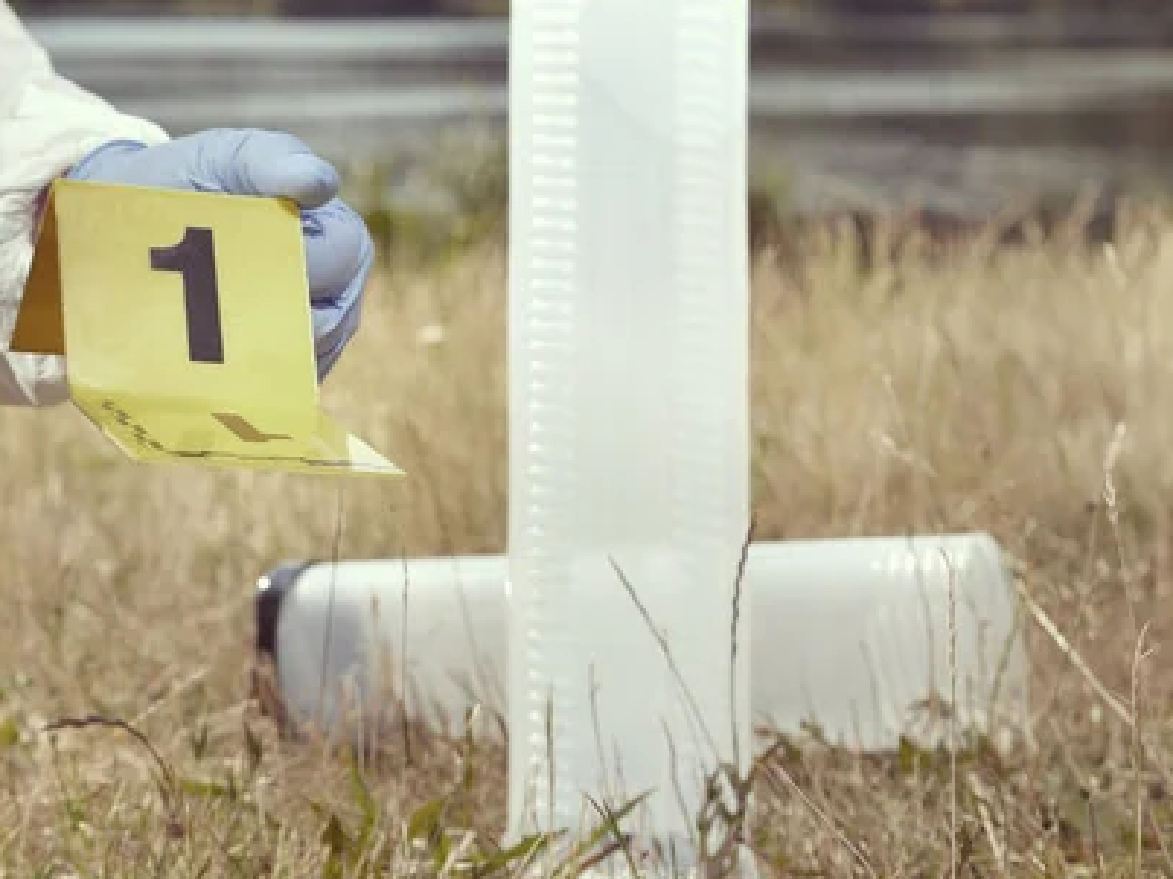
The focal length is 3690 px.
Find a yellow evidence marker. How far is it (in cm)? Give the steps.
Pixel: (184, 327)
Opposite edges: (45, 208), (400, 475)
Apparent size = √((400 − 45)² + (475 − 208)²) = 444 px
Physical size ≈ 16.5 cm
Depth = focal length × physical size ÷ apparent size = 3690 × 16.5 ÷ 444 = 137.1 cm
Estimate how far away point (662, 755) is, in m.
1.802
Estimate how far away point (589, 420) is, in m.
1.779
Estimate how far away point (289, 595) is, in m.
2.106
